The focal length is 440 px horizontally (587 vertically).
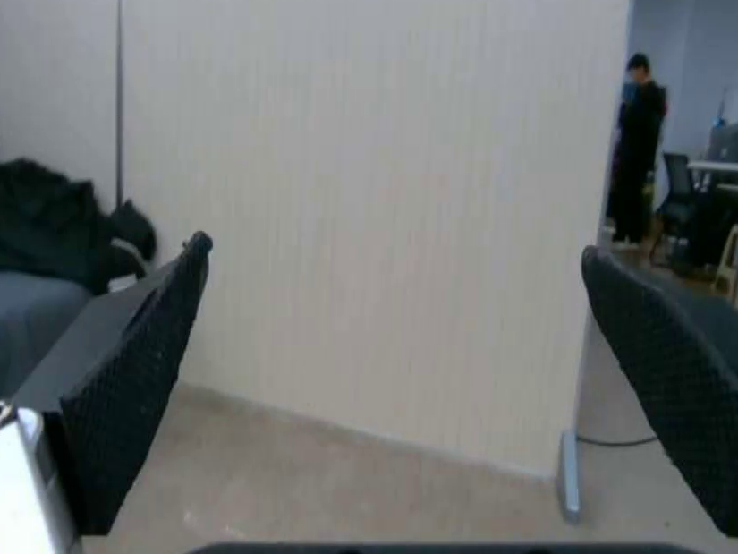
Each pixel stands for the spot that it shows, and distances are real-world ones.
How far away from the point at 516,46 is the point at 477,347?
55.6 cm

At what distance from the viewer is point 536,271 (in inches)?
42.32

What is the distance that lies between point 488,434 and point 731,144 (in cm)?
269.5

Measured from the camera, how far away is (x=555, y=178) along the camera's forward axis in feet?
3.410

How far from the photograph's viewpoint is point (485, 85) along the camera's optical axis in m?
1.041

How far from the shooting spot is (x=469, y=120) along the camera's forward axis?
1.058 meters

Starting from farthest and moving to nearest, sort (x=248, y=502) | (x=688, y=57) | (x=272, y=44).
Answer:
1. (x=688, y=57)
2. (x=272, y=44)
3. (x=248, y=502)

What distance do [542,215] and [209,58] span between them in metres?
0.908

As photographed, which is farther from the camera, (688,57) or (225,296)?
(688,57)

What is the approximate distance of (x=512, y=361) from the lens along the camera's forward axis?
43.81 inches

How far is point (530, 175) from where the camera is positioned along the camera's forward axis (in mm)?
1050

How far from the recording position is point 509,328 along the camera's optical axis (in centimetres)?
110.4

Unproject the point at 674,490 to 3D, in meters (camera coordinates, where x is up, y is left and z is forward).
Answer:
(-0.422, -0.805, 1.152)

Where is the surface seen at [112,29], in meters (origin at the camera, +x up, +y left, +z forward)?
(0.513, 0.710, 1.185)

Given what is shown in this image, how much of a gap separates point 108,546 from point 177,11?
0.972 m

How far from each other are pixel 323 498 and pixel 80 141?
102.5cm

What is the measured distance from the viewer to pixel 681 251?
13.391 ft

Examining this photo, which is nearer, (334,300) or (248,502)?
(248,502)

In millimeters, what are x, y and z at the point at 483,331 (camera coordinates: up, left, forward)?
(-104, -291, 1117)

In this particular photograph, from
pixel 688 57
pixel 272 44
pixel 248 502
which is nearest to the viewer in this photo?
pixel 248 502

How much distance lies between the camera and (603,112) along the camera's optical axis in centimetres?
100.3

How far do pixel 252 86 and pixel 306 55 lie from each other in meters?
0.157

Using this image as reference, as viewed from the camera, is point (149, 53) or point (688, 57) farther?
point (688, 57)
